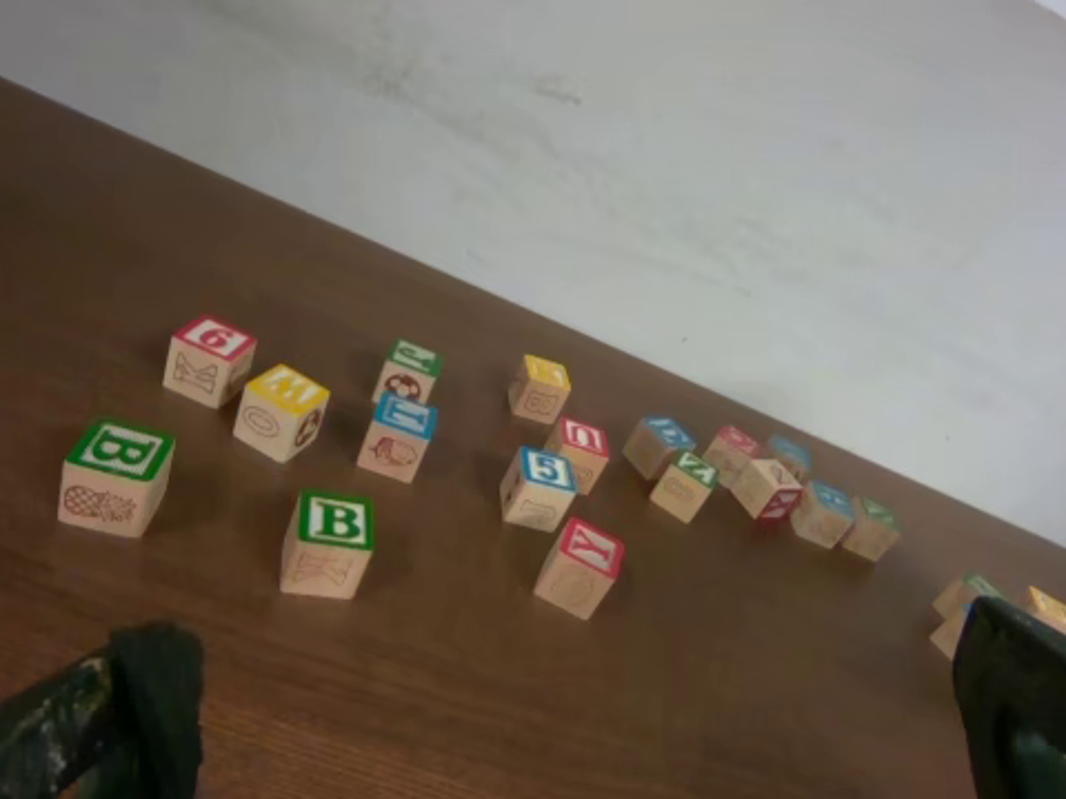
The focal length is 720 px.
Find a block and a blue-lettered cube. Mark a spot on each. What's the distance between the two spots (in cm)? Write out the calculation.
Block: pixel (118, 462), depth: about 26.6 cm
Blue-lettered cube: pixel (405, 420), depth: about 36.3 cm
Difference in the image plane: about 8.7 cm
Depth difference = 36.3 - 26.6 = 9.7 cm
Total distance = sqrt(difference in the image plane^2 + depth difference^2) = sqrt(8.7^2 + 9.7^2) = 13.0 cm
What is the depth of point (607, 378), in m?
0.580
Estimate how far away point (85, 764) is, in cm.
7.4
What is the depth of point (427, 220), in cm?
59.2
